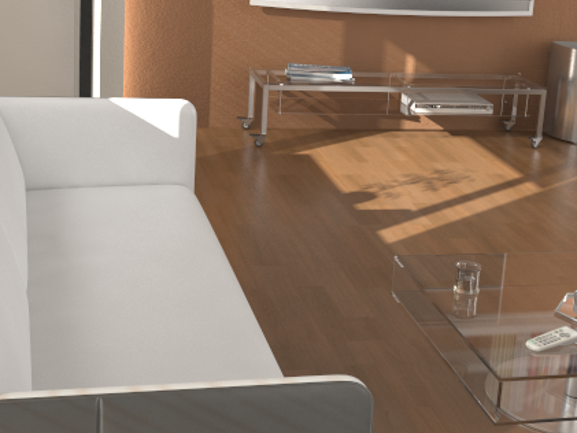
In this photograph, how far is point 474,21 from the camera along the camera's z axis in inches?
264

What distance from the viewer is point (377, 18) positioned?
21.6ft

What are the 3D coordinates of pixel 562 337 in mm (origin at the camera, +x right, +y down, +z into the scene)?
(723, 321, 3173)

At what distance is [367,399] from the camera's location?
209cm

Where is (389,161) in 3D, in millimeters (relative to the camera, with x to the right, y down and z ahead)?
(513, -281, 6113)

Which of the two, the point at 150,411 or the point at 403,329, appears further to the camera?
the point at 403,329

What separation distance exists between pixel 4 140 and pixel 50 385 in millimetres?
1250

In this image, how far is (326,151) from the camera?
6.23 m

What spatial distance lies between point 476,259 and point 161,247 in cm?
100

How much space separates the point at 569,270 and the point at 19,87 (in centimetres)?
329

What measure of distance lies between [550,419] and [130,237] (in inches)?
52.3

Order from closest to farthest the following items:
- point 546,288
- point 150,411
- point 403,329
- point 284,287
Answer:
point 150,411
point 546,288
point 403,329
point 284,287

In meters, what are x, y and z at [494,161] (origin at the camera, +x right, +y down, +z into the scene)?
(1.06, -0.29, 6.23)

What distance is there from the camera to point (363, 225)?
5072 mm

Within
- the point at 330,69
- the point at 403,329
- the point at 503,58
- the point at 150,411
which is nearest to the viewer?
the point at 150,411

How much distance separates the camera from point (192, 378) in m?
2.70

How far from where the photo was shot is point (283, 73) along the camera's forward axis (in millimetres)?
6378

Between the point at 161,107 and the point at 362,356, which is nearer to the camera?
the point at 362,356

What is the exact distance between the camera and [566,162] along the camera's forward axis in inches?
248

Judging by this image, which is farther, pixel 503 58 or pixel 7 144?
pixel 503 58

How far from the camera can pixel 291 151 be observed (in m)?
6.19

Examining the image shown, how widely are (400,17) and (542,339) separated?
12.2ft

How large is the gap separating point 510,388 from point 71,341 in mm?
1142
